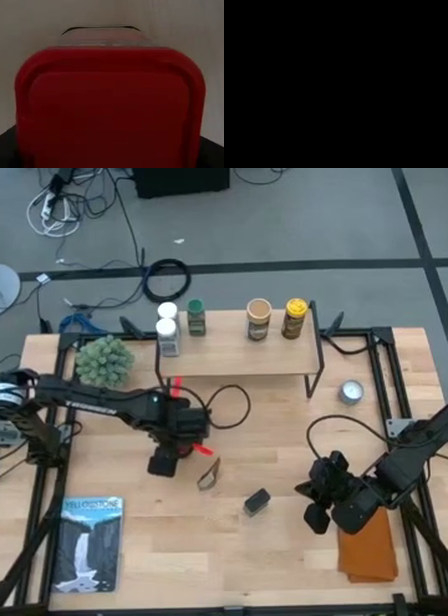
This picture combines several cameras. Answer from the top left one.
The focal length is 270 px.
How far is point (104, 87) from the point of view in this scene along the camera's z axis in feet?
0.212

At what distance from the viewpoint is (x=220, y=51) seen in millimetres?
164

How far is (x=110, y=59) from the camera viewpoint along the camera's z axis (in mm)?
64

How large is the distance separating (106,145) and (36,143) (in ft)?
0.058

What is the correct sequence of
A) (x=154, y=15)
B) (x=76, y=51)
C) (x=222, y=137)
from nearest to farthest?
(x=76, y=51), (x=154, y=15), (x=222, y=137)

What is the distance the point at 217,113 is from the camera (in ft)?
0.573

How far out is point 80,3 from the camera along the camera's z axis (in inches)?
6.07

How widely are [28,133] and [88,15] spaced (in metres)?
0.103

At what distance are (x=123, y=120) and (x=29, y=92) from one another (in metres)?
0.024

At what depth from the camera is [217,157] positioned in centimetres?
7.5

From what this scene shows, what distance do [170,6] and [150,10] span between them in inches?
0.42

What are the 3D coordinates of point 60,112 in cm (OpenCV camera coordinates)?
(-1.3, 0.7, 6.6)

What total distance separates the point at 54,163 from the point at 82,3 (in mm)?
108

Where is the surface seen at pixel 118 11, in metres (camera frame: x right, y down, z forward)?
(0.003, -0.041, 0.156)

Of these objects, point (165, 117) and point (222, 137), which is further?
point (222, 137)

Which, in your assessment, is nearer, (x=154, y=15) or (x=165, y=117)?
(x=165, y=117)

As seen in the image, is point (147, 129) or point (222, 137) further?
point (222, 137)

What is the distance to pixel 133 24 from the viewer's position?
6.24 inches

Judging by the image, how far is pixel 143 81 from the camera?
0.065m

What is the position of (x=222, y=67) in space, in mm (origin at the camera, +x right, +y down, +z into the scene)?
(63, -10, 167)

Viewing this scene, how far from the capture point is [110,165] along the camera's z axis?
71 mm

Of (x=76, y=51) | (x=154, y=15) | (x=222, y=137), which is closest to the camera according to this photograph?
(x=76, y=51)
